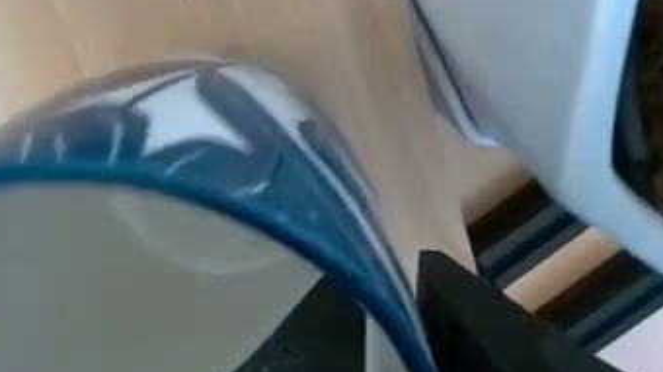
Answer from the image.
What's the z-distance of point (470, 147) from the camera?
23.0 cm

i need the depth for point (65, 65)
17.0 cm

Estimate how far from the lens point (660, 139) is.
10.3 cm

